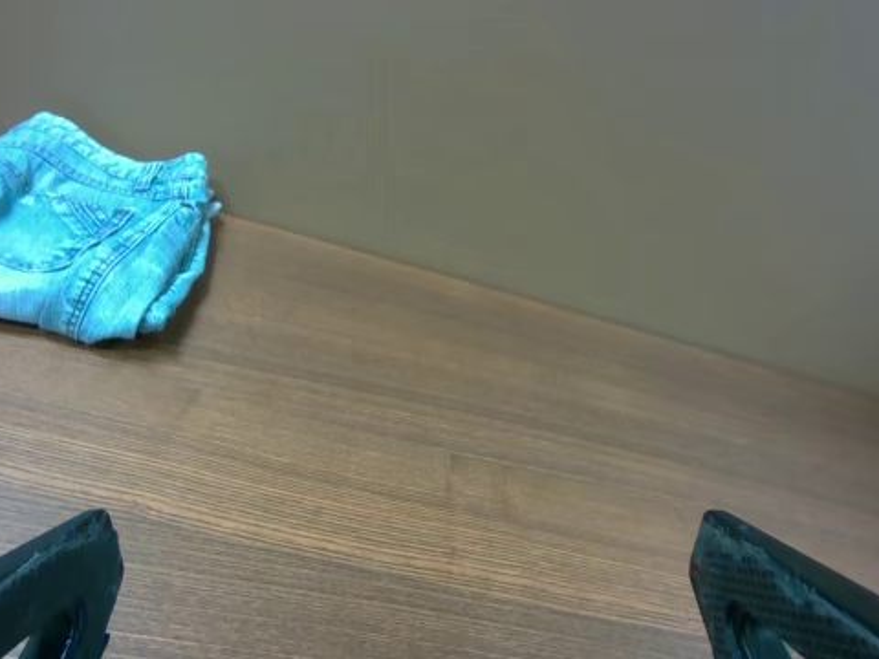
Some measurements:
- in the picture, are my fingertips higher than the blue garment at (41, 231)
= no
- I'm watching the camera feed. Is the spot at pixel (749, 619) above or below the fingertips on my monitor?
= below
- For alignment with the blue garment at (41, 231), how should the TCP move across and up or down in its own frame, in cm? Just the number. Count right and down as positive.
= [-26.3, 4.9]
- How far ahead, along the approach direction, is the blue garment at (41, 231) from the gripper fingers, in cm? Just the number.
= 33.6
